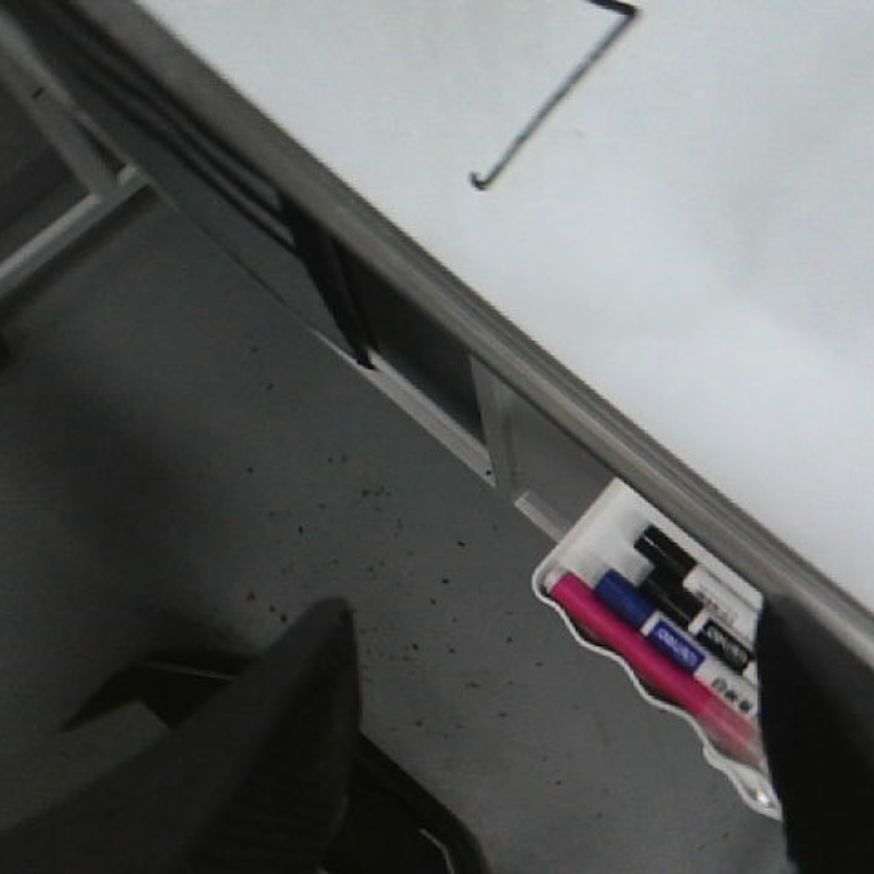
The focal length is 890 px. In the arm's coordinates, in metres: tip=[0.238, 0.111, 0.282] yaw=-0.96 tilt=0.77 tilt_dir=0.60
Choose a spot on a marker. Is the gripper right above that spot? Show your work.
Marker: pixel (740, 738)
Where the gripper would land: (569, 795)
Error right in the image ≈ 0.078 m
Error up in the image ≈ 0.011 m
Image right, in the arm's axes = (cos(yaw), sin(yaw)) = (cos(-0.96), sin(-0.96)) = (0.574, -0.819)
Image up, in the arm's axes = (-sin(yaw), cos(yaw)) = (0.819, 0.574)
Move = error right · image right + error up · image up = 0.078 · (0.574, -0.819) + 0.011 · (0.819, 0.574) = (0.054, -0.058) m
Goal = tip + move = (0.238, 0.111) + (0.054, -0.058) = (0.292, 0.053) m
Length of the move = √(0.054² + (-0.058)²) = 0.079 m
Lined up (within 0.02 m)? 0.079 ≥ 0.02, so no
